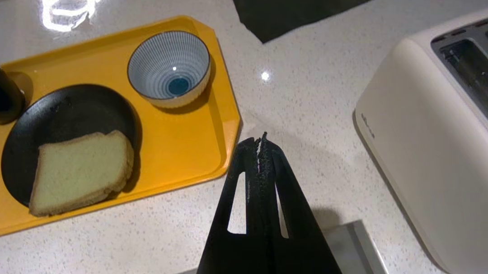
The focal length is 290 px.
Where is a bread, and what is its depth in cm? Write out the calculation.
Location: (86, 163)
Edge pixels: (34, 183), (133, 160)
Apparent span = sqrt((133 - 34)**2 + (183 - 160)**2) = 102 px
Physical span ~ 13.3 cm
Distance from the camera = focal length * physical span / apparent span = 290 * 13.3 / 102 = 37.8 cm
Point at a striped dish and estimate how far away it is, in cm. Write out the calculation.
Location: (168, 66)
Edge pixels: (144, 97), (199, 38)
Apparent span = sqrt((199 - 144)**2 + (97 - 38)**2) = 81 px
Physical span ~ 11.3 cm
Distance from the camera = focal length * physical span / apparent span = 290 * 11.3 / 81 = 40.5 cm
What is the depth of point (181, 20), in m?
0.48
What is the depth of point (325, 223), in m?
0.36
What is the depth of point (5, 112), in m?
0.43
